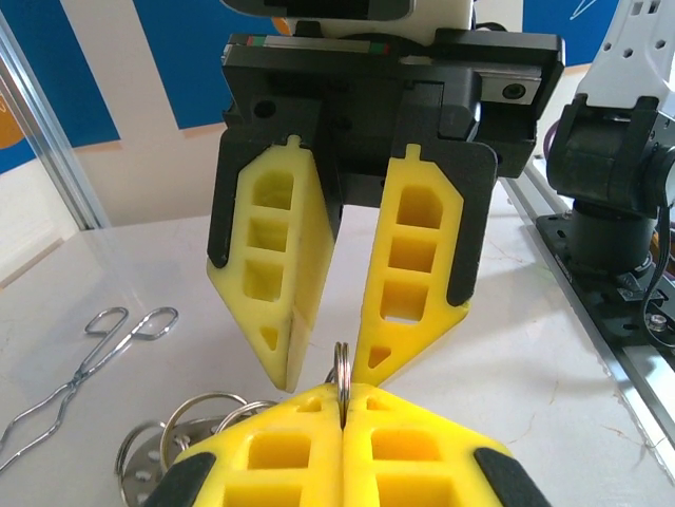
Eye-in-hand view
1. Between point (581, 202) and point (286, 420), how far is it, in cm? Round it. Tell me briefly.
Estimated: 36 cm.
2. Is it the case that point (69, 236) is closer to the camera than point (507, 332)? True or false?
false
3. Tell me how far it is between point (41, 421) and point (69, 236). Measure in cm. Round it. Answer in a sentence.
That's roughly 50 cm.
4. How far off is point (33, 153) from point (582, 145), in cm? Round it. Answer in a sentence.
It's about 81 cm.
